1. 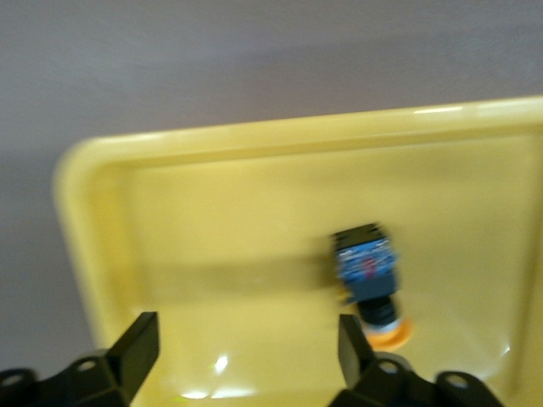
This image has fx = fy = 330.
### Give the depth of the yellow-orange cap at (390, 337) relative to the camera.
About 8.4 inches.

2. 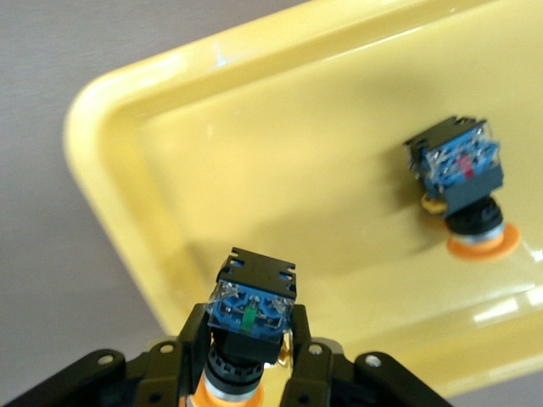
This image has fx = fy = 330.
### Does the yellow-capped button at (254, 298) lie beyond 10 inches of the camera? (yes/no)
No

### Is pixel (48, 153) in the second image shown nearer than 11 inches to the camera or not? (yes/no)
Yes

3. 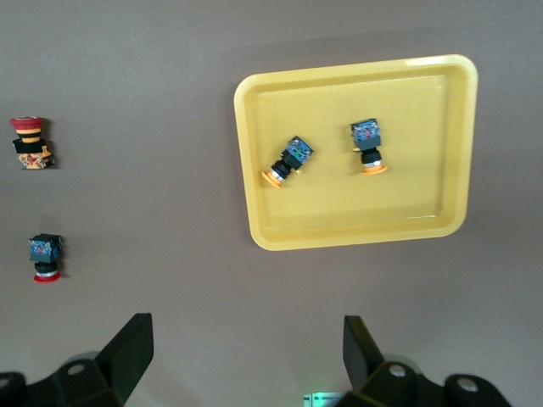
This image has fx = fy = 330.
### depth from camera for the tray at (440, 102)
Approximately 18.6 inches.

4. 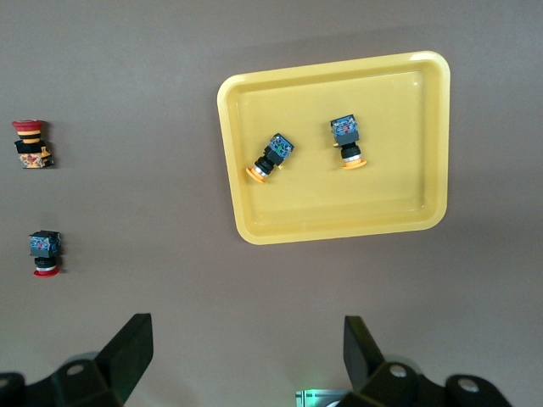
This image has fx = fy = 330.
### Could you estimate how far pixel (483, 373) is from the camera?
Somewhere near 24.3 inches.

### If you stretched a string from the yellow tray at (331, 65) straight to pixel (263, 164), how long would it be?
Estimated: 6.7 inches.

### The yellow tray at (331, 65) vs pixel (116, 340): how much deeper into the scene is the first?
13.1 inches more distance.

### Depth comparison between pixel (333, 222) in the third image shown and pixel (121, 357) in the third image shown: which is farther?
Pixel (333, 222) in the third image shown is deeper.

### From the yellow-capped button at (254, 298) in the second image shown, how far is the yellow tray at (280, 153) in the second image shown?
Roughly 3.4 inches.

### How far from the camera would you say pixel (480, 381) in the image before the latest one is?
It's 3.8 inches away.

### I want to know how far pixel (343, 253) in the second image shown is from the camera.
Roughly 8.4 inches from the viewpoint.

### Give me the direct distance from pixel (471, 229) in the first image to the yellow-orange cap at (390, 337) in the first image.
Roughly 3.6 inches.

